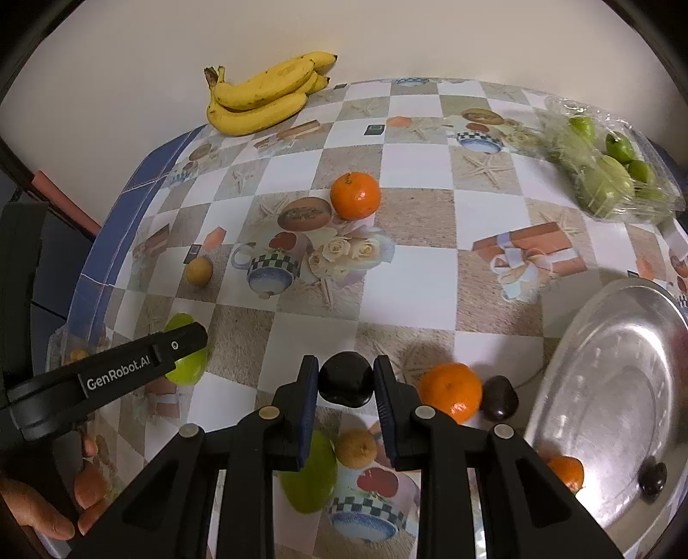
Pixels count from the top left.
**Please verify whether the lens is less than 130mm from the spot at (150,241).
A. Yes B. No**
B

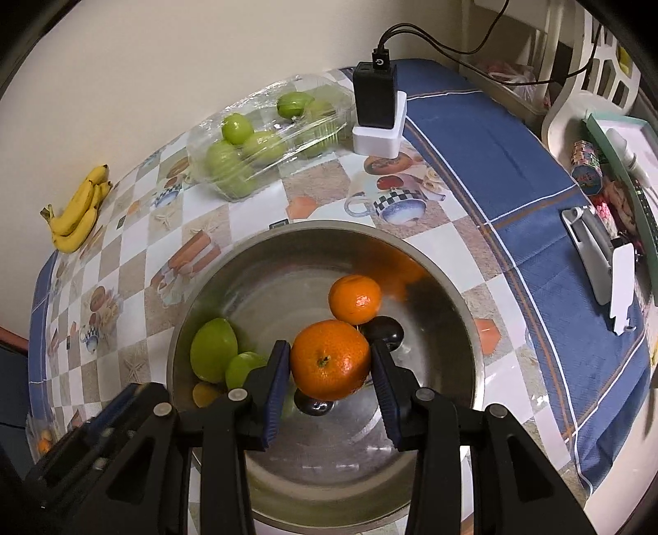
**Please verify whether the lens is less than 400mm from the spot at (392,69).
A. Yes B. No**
A

